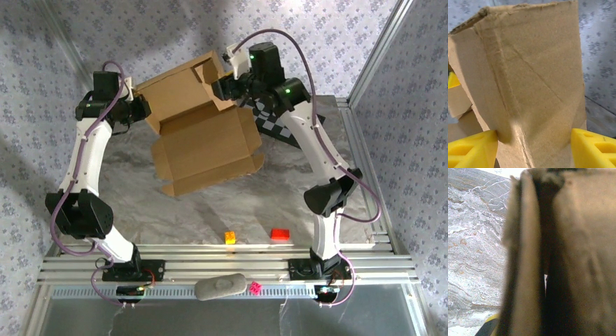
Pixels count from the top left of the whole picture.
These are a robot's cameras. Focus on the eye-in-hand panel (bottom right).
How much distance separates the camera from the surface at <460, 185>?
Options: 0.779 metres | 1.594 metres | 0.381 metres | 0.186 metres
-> 0.381 metres
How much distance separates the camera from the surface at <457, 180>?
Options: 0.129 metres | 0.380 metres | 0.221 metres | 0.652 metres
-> 0.380 metres
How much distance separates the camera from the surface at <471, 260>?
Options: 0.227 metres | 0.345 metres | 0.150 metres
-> 0.345 metres
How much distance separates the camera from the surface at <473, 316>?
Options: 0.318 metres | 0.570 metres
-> 0.318 metres
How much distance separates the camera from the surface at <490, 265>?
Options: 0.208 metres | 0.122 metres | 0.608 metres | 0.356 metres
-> 0.356 metres
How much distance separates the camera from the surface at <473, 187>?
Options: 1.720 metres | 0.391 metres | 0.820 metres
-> 0.391 metres
